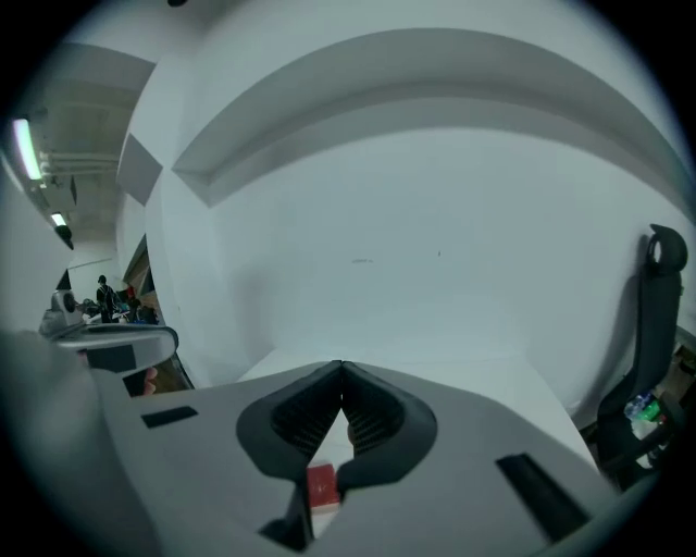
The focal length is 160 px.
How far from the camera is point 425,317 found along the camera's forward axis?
353 mm

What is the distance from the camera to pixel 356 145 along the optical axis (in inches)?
12.28

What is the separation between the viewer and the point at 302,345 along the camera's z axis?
0.486m

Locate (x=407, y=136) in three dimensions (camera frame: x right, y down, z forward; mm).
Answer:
(127, -306, 276)

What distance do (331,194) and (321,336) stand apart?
37.7 cm

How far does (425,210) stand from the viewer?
0.306 m

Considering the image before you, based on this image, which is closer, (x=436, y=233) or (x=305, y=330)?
(x=436, y=233)

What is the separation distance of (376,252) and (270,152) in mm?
415

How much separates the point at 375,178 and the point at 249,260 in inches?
17.05

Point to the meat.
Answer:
(322, 485)

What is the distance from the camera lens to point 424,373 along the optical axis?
0.340 meters

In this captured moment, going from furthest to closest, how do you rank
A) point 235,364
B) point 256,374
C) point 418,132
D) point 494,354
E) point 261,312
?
point 235,364 > point 261,312 > point 256,374 > point 494,354 > point 418,132

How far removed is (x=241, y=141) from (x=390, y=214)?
1.716 ft

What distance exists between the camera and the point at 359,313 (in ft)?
1.317

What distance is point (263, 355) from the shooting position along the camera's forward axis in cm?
56.7

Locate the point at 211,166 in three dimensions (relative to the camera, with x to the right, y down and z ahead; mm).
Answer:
(-512, -422, 439)

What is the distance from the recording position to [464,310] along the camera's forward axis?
0.322 metres

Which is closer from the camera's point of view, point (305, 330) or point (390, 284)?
point (390, 284)
